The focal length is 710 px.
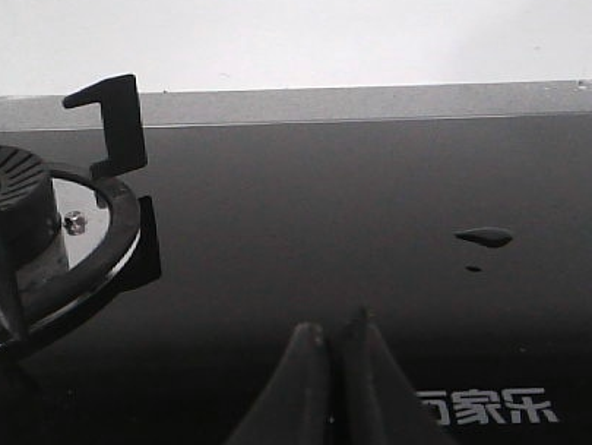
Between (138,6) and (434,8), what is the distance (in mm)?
218

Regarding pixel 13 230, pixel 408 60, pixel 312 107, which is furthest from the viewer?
pixel 408 60

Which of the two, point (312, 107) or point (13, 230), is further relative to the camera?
point (312, 107)

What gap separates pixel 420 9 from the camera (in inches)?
20.53

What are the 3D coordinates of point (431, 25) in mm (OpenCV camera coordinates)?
(102, -148, 527)

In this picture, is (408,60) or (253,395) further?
(408,60)

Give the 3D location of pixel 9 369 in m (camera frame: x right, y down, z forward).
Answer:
(-0.097, 0.050, 0.257)

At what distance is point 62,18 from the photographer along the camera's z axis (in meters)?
0.524

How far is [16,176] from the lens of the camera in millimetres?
323

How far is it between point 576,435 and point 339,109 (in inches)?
12.73

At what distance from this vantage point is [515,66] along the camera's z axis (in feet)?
1.774

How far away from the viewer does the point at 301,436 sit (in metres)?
0.076

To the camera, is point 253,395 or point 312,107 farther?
point 312,107

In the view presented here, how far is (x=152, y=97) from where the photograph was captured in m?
0.539

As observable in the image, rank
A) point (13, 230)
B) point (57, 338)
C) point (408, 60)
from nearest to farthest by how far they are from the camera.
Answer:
1. point (57, 338)
2. point (13, 230)
3. point (408, 60)

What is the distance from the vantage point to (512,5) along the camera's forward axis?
0.520 meters

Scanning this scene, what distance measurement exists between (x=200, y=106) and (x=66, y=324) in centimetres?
26.8

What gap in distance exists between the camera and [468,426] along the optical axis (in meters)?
0.217

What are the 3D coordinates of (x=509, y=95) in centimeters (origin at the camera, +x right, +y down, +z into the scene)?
(15.6, -9.2, 51.1)

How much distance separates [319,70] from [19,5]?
0.221 m

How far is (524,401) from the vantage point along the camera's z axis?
22.5 centimetres

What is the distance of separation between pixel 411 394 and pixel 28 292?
227mm

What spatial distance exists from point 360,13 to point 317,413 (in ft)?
1.563
